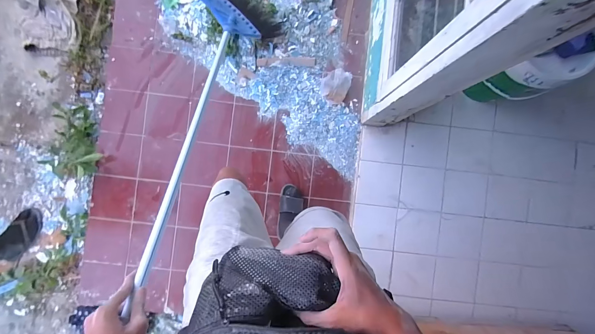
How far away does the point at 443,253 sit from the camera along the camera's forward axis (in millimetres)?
1210

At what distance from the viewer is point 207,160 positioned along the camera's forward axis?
1.241 meters

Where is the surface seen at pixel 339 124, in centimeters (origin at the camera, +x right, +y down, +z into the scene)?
(18.8, -19.3, 123.5)

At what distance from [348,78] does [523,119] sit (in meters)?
0.758

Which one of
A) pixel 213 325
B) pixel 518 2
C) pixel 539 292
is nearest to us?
pixel 213 325

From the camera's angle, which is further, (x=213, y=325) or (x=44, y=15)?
(x=44, y=15)

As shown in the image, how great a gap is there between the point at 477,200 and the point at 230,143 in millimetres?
1130

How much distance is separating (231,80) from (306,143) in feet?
1.448

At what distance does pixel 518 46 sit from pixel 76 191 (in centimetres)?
160.7

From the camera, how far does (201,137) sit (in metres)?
1.217

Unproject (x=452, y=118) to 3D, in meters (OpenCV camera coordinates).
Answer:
(0.679, -0.212, 1.199)

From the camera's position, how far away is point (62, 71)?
1.300 m

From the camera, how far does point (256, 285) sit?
1.039 ft

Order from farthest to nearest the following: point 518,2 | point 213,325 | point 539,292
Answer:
point 539,292
point 518,2
point 213,325

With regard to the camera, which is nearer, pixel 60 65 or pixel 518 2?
pixel 518 2

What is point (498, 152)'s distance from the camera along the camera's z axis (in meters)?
1.230

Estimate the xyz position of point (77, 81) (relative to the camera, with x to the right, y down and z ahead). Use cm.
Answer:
(-104.1, -40.5, 129.5)

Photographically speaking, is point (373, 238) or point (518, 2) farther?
point (373, 238)

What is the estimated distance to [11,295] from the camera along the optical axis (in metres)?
1.228

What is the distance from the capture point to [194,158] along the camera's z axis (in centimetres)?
122.4

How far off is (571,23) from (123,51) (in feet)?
4.792

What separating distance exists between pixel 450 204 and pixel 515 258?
0.369 m

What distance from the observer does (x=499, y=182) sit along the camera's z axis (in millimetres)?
1206
